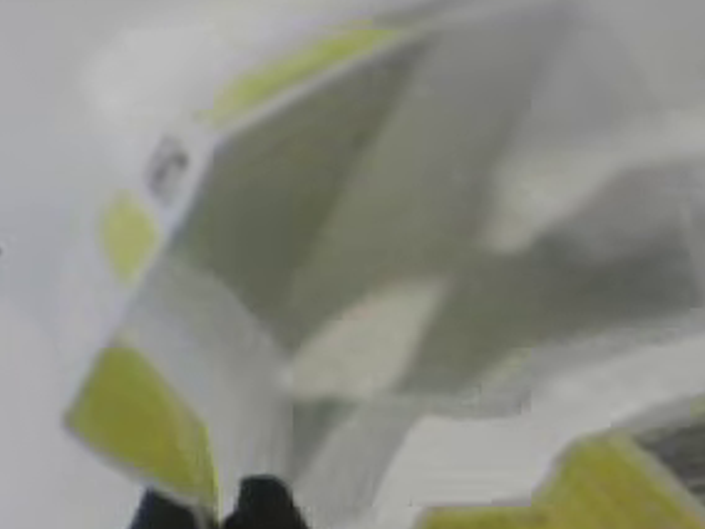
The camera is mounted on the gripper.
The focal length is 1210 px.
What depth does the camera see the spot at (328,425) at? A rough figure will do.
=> Roughly 153 millimeters.
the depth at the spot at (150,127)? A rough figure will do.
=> Roughly 135 millimeters.
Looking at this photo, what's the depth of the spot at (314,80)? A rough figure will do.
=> Roughly 136 millimeters.
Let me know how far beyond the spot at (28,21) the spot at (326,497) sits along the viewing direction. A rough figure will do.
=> Roughly 26 millimeters.
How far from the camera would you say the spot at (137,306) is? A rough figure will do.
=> Roughly 144 millimeters.
